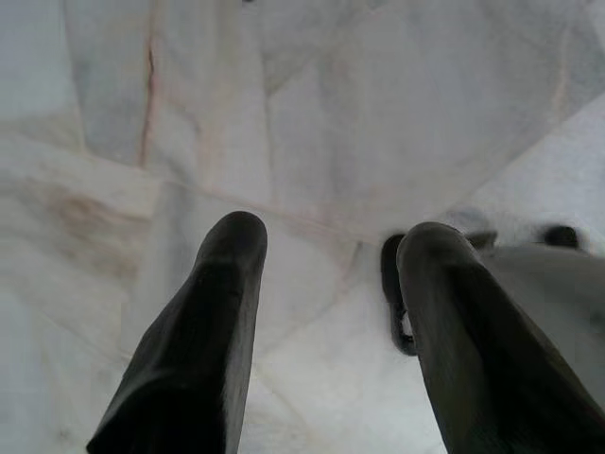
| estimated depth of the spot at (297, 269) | 65 cm |
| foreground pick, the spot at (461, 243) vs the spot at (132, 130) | the spot at (461, 243) |
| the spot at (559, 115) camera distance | 62 cm |
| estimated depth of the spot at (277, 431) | 68 cm |
